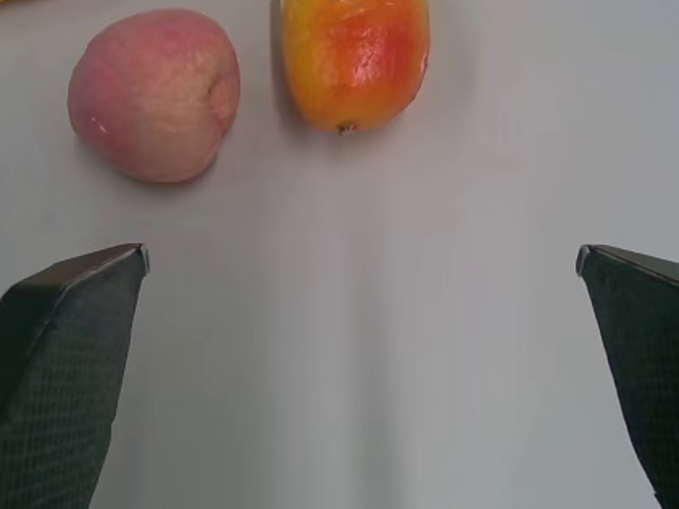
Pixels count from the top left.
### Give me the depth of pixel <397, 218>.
~9.9 inches

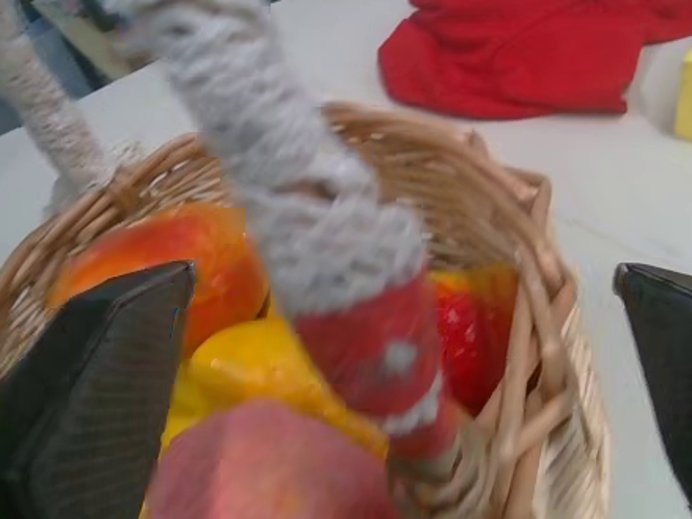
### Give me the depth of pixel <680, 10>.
~17.5 inches

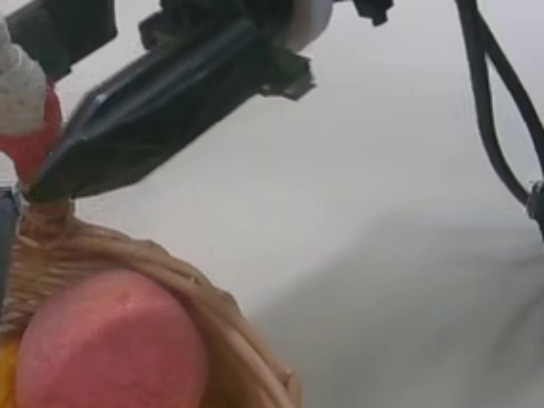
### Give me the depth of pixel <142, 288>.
~9.3 inches

